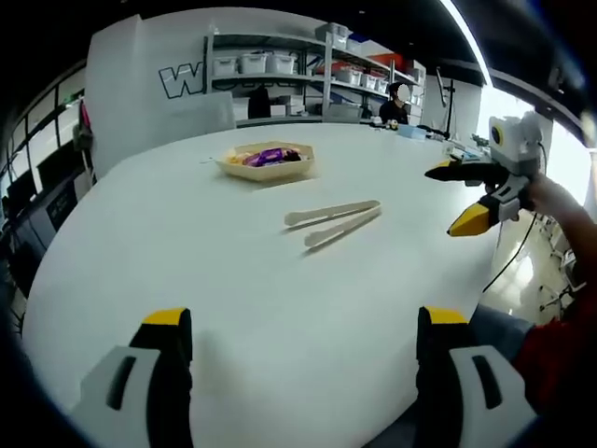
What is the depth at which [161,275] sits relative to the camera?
0.158 meters

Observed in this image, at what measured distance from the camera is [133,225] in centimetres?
22.5

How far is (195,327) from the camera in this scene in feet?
0.399

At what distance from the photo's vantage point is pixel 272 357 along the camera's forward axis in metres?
0.111

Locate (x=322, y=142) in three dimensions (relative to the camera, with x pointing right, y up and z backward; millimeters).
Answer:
(72, 294, -657)

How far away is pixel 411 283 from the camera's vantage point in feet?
0.535

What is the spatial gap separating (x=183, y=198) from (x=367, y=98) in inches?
143.49

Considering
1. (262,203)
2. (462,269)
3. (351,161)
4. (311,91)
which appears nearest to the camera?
(462,269)

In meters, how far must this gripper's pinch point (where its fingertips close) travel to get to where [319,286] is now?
0.044

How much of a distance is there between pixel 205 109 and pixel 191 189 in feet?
2.875

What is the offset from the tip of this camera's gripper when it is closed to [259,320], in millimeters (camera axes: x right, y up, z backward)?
(-29, -22, -10)

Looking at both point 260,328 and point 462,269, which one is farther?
point 462,269

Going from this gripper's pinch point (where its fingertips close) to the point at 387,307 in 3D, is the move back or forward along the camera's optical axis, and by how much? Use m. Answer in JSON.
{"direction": "forward", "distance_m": 0.019}

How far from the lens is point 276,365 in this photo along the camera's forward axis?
4.16 inches

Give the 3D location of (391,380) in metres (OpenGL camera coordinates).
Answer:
(0.061, -0.106, -0.092)

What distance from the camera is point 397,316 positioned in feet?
0.443

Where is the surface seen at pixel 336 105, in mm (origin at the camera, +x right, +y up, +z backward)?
(444, 1555, -2193)

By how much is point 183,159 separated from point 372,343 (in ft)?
2.115

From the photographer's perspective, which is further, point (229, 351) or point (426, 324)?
point (229, 351)

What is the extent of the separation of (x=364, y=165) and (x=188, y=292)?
442mm

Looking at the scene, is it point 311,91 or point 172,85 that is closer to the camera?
point 172,85

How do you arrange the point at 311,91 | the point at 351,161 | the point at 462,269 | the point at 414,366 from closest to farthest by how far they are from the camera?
the point at 414,366 < the point at 462,269 < the point at 351,161 < the point at 311,91

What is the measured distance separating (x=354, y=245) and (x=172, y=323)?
184 mm

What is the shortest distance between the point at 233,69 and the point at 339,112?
1398 millimetres

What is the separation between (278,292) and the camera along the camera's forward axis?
0.516 feet

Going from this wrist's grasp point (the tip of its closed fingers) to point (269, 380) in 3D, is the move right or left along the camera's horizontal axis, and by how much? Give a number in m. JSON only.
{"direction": "left", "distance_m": 0.019}

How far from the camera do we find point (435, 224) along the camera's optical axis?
24.8cm
